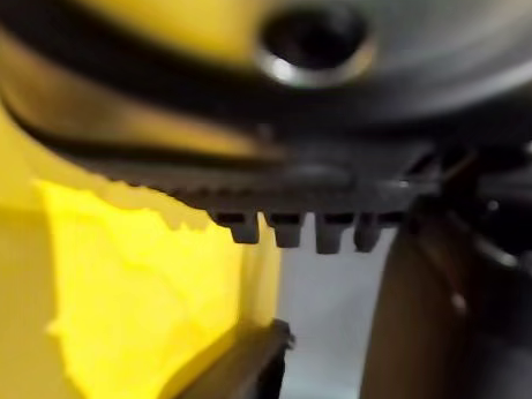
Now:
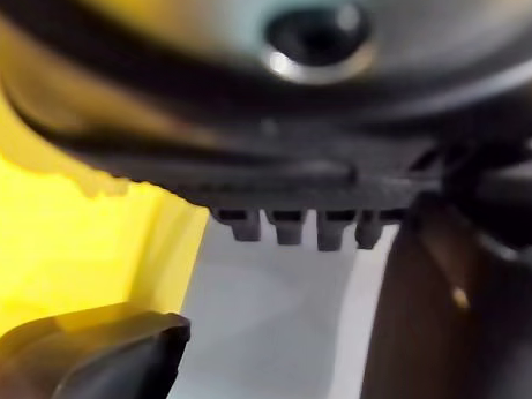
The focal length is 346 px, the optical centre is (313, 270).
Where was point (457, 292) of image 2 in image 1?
on the gripper
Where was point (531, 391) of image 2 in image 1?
on the gripper
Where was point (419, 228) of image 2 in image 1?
on the gripper
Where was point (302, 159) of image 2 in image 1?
on the gripper
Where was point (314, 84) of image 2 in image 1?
moved
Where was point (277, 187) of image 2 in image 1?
on the gripper
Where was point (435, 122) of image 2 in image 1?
on the gripper
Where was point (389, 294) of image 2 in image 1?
on the gripper
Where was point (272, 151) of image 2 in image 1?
on the gripper
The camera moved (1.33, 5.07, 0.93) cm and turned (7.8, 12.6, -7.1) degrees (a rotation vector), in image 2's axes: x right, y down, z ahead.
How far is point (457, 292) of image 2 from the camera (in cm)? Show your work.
Same point in image 1: it moves with the camera, so can't triangulate
Depth: about 4.4 cm
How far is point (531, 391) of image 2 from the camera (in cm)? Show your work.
Same point in image 1: it moves with the camera, so can't triangulate
Depth: about 4.0 cm
